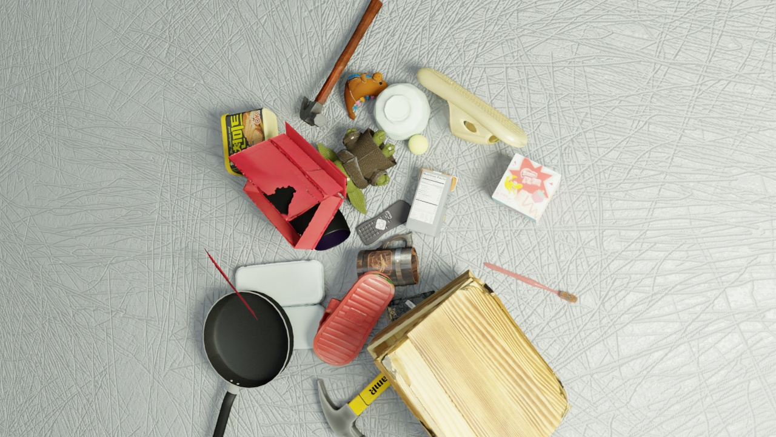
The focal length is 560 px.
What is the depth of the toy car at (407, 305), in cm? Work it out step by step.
Edge pixels: (388, 322), (434, 291)
Real size across the line of sight ~ 11.0 cm
Apparent size = sqrt((434 - 388)**2 + (322 - 291)**2) = 55 px
Depth = focal length * real size / apparent size = 560 * 11.0 / 55 = 112.0 cm
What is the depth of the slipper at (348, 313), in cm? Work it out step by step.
Edge pixels: (377, 271), (322, 361)
Real size across the line of sight ~ 20.8 cm
Apparent size = sqrt((377 - 322)**2 + (361 - 271)**2) = 105 px
Depth = focal length * real size / apparent size = 560 * 20.8 / 105 = 110.9 cm
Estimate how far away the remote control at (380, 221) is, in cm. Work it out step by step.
Edge pixels: (359, 237), (410, 205)
Real size across the line of sight ~ 12.4 cm
Apparent size = sqrt((410 - 359)**2 + (237 - 205)**2) = 60 px
Depth = focal length * real size / apparent size = 560 * 12.4 / 60 = 115.7 cm
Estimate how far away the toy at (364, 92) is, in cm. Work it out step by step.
Edge pixels: (346, 110), (382, 74)
Real size across the line of sight ~ 10.6 cm
Apparent size = sqrt((382 - 346)**2 + (110 - 74)**2) = 51 px
Depth = focal length * real size / apparent size = 560 * 10.6 / 51 = 116.4 cm
